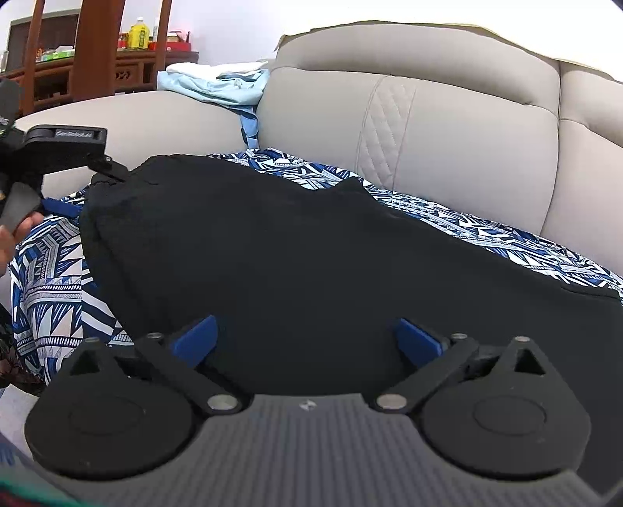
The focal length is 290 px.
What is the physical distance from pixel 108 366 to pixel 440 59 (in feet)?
2.076

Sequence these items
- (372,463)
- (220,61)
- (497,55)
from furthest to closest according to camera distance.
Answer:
(220,61) → (497,55) → (372,463)

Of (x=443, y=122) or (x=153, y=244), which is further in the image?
(x=443, y=122)

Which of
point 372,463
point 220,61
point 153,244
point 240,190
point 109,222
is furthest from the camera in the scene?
point 220,61

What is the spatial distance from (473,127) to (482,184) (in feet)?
0.336

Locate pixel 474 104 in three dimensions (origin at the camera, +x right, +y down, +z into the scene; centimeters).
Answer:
(29.7, -25.6, 42.0)

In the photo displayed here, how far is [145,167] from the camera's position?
374 millimetres

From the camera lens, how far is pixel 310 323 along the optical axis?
0.144m

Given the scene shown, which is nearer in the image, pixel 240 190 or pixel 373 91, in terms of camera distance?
pixel 240 190

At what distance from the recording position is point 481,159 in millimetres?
420

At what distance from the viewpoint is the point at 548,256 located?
28.1 centimetres

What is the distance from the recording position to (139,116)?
1.502 feet

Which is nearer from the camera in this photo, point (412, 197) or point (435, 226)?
point (435, 226)

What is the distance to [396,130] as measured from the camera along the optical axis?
0.483 meters

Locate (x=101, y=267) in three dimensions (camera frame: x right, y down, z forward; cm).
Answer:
(-17.0, 1.7, 19.3)

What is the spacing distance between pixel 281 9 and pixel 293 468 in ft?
4.296

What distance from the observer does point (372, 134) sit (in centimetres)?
50.6

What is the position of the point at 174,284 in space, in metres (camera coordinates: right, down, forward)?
(-0.086, 0.024, 0.170)

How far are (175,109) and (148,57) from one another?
809mm

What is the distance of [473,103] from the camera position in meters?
0.420

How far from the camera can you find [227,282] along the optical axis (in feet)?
0.572

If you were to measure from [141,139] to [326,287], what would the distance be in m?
0.478

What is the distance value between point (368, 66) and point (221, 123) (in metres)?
0.347
